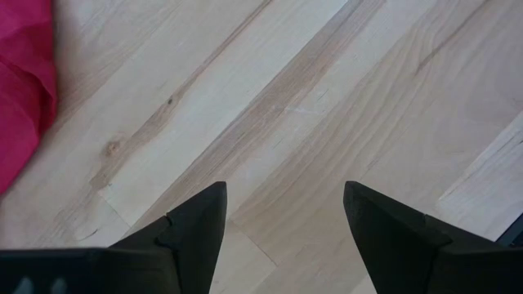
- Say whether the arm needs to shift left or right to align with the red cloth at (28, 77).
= left
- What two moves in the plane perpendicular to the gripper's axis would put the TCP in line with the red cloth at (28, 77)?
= 17.3 cm left, 4.1 cm up
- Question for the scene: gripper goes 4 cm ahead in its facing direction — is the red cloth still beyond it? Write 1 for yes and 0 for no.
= 1
